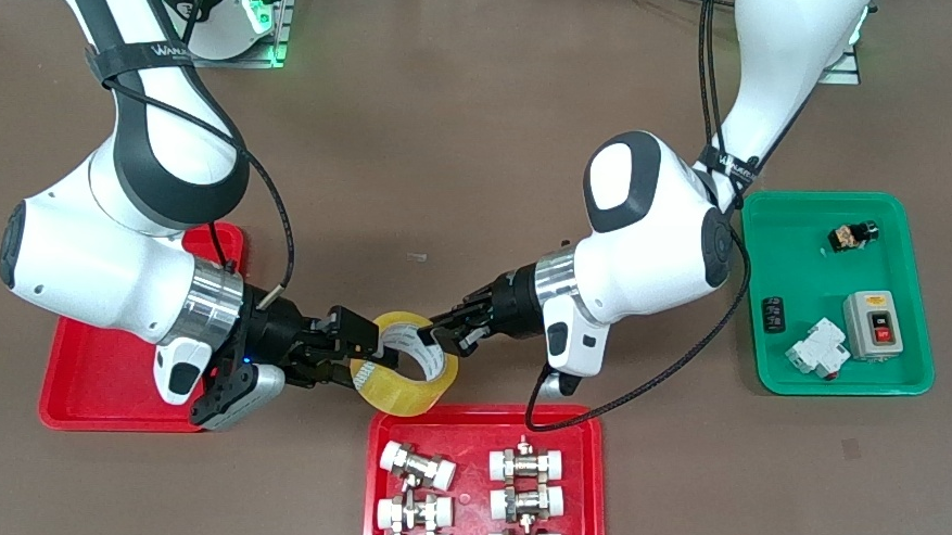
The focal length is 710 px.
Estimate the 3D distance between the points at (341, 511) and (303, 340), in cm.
41.1
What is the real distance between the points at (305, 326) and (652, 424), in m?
0.576
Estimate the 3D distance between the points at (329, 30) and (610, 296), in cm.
90.8
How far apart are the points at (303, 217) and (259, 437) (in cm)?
36.5
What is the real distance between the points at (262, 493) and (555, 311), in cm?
59.6
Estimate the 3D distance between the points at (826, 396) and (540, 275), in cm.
60.3
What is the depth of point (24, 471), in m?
1.036
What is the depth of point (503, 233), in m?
1.161
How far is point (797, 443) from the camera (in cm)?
104.9
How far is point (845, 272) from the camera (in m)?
1.134
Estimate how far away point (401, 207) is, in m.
1.179
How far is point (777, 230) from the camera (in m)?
1.160
